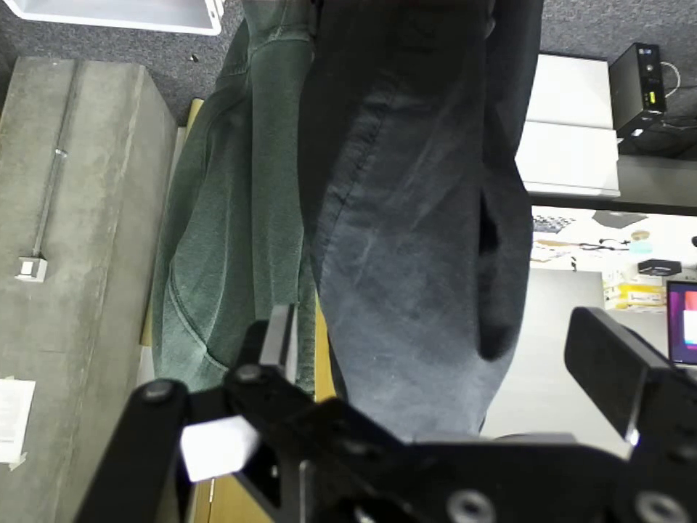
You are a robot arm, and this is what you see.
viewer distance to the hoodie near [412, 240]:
173 mm
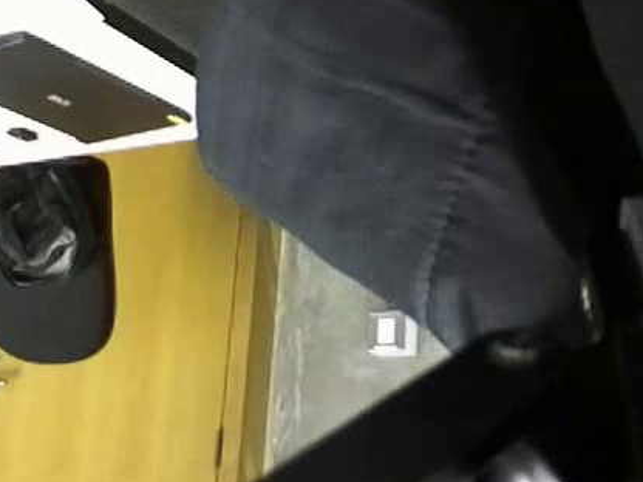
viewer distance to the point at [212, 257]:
3165 mm
